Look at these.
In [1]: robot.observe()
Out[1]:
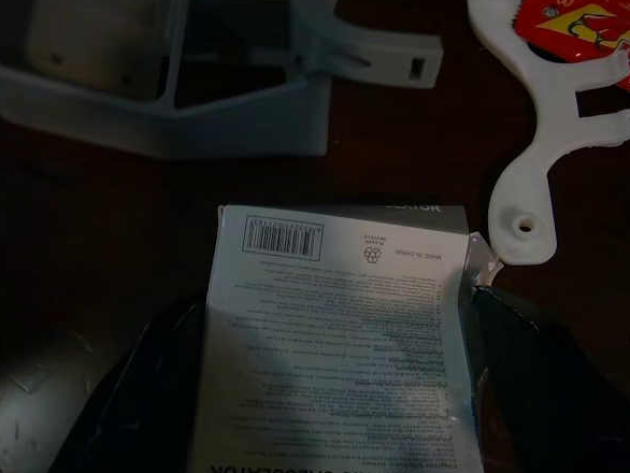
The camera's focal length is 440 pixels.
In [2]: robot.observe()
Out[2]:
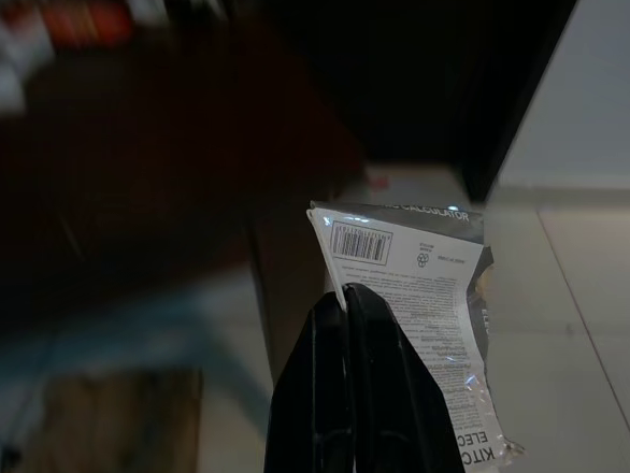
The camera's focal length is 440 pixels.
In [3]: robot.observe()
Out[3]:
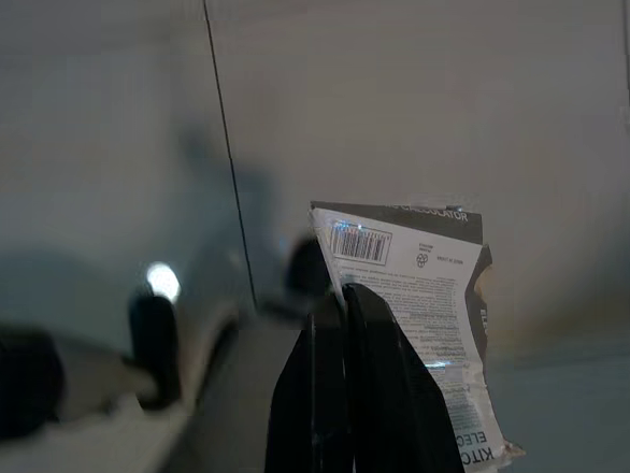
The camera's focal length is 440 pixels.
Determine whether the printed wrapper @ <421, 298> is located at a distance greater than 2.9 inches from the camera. yes
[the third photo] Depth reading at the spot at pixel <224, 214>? Depth: 27.7 inches.
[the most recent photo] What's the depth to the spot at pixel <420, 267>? 5.7 inches from the camera.
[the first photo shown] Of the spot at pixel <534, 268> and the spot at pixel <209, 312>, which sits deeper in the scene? The spot at pixel <534, 268>.
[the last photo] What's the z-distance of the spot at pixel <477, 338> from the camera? It's roughly 6.0 inches from the lens.
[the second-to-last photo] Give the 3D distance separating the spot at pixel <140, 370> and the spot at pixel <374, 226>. Just about 34.0 inches.
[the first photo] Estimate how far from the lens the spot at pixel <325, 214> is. Depth: 4.1 inches.
